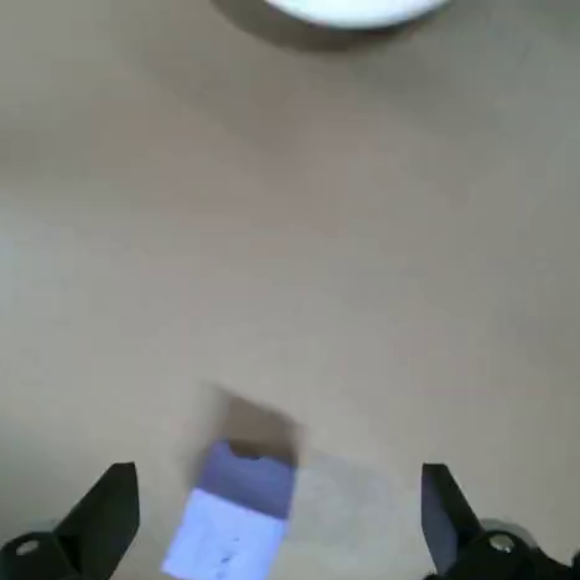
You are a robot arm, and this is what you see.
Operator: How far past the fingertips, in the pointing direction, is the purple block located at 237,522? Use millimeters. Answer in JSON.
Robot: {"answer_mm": 120}
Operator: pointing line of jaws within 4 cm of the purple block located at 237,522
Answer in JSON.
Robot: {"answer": false}
